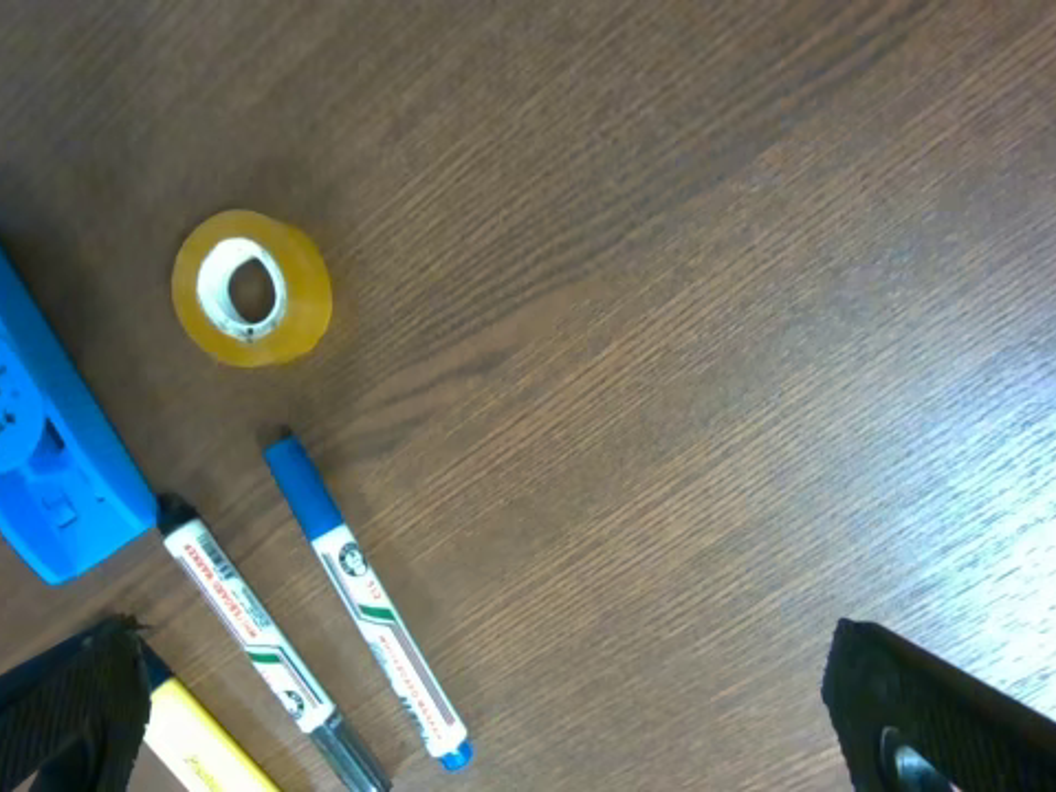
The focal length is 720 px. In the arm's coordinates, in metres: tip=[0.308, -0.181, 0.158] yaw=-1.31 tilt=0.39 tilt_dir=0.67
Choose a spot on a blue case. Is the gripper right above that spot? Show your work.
Blue case: at (18, 421)
Spot straight below the gripper: (569, 456)
Gap right in the image ≈ -0.206 m
Gap up in the image ≈ 0.009 m
Image right, in the arm's axes = (cos(yaw), sin(yaw)) = (cos(-1.31), sin(-1.31)) = (0.258, -0.966)
Image up, in the arm's axes = (-sin(yaw), cos(yaw)) = (0.966, 0.258)
Move = gap right × image right + gap up × image up = -0.206 × (0.258, -0.966) + 0.009 × (0.966, 0.258) = (-0.044, 0.201) m
New position = tip + move = (0.308, -0.181) + (-0.044, 0.201) = (0.264, 0.020) m
Length of the move = √((-0.044)² + 0.201²) = 0.206 m
Lined up (within 0.02 m)? 0.206 ≥ 0.02, so no
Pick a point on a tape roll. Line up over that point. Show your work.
Tape roll: at (238, 240)
Spot straight below the gripper: (569, 456)
Gap right in the image ≈ -0.118 m
Gap up in the image ≈ 0.076 m
Image right, in the arm's axes = (cos(yaw), sin(yaw)) = (cos(-1.31), sin(-1.31)) = (0.258, -0.966)
Image up, in the arm's axes = (-sin(yaw), cos(yaw)) = (0.966, 0.258)
Move = gap right × image right + gap up × image up = -0.118 × (0.258, -0.966) + 0.076 × (0.966, 0.258) = (0.043, 0.134) m
New position = tip + move = (0.308, -0.181) + (0.043, 0.134) = (0.351, -0.047) m
Length of the move = √(0.043² + 0.134²) = 0.141 m
Lined up before moving (within 0.02 m)? 0.141 ≥ 0.02, so no
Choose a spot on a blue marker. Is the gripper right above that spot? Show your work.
Blue marker: at (375, 614)
Spot straight below the gripper: (569, 456)
Gap right in the image ≈ -0.069 m
Gap up in the image ≈ -0.060 m
Image right, in the arm's axes = (cos(yaw), sin(yaw)) = (cos(-1.31), sin(-1.31)) = (0.258, -0.966)
Image up, in the arm's axes = (-sin(yaw), cos(yaw)) = (0.966, 0.258)
Move = gap right × image right + gap up × image up = -0.069 × (0.258, -0.966) + (-0.060) × (0.966, 0.258) = (-0.076, 0.051) m
New position = tip + move = (0.308, -0.181) + (-0.076, 0.051) = (0.232, -0.130) m
Length of the move = √((-0.076)² + 0.051²) = 0.092 m
Lined up (within 0.02 m)? 0.092 ≥ 0.02, so no
